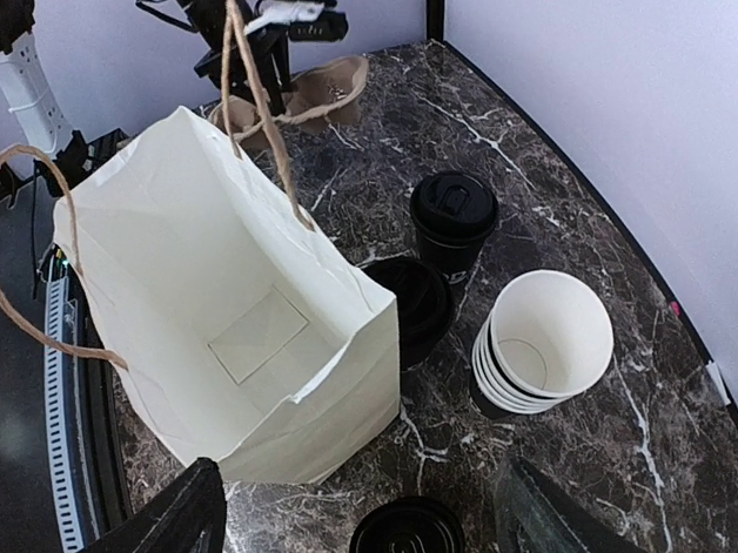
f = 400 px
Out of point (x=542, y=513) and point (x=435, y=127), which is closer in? point (x=542, y=513)
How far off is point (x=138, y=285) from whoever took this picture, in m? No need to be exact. 0.30 metres
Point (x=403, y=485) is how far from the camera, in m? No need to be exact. 0.36 metres
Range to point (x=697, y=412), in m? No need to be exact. 0.35 metres
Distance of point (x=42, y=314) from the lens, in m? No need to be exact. 0.48 metres
